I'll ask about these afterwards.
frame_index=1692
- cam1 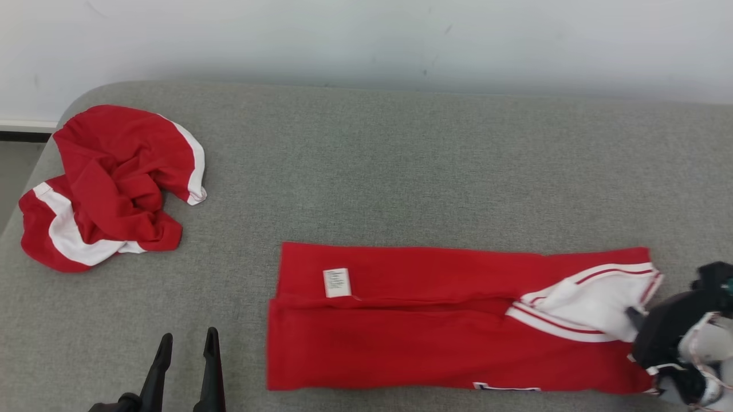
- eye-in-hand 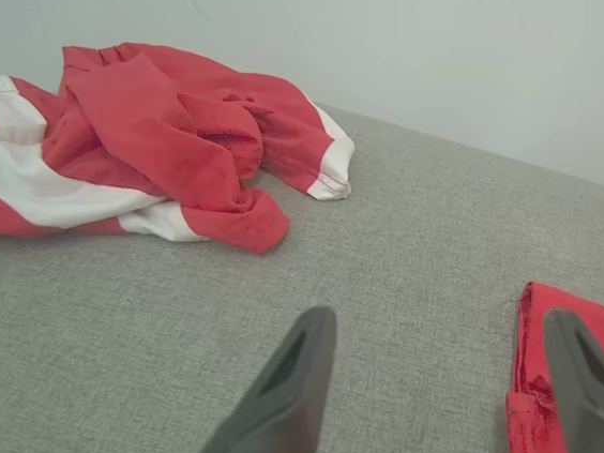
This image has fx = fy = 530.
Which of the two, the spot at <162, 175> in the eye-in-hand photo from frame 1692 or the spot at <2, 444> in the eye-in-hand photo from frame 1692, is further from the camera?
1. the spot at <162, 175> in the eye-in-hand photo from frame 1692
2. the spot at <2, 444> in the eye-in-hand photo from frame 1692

1

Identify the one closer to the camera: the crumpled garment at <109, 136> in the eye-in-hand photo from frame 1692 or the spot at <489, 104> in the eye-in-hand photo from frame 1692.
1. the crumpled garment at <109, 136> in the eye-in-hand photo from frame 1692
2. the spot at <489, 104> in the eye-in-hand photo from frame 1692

1

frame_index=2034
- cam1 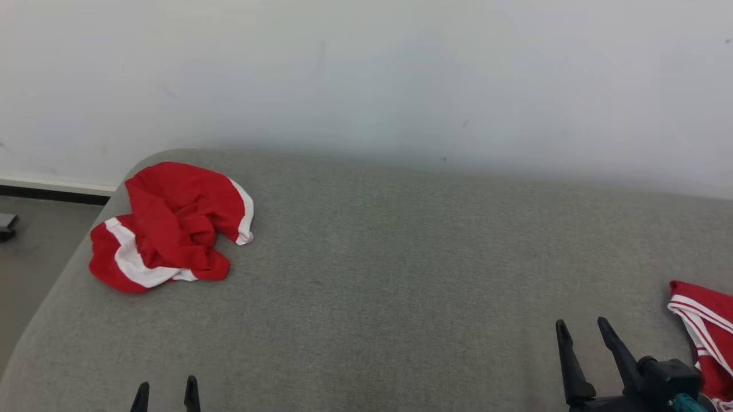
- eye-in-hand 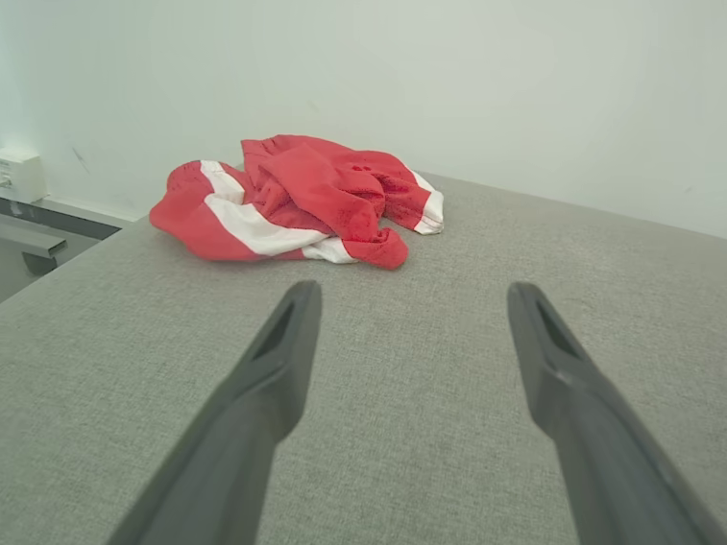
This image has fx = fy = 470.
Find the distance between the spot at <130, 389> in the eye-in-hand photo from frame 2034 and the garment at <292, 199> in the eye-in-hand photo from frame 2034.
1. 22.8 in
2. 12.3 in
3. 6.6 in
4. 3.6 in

3

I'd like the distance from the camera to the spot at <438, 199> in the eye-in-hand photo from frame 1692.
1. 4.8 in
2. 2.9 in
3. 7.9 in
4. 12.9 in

4

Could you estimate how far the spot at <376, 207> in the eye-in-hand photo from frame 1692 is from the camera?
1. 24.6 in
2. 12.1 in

2

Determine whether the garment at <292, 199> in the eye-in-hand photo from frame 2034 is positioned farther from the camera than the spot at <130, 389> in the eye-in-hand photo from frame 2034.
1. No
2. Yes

2

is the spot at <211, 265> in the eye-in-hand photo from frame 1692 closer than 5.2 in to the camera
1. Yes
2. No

2

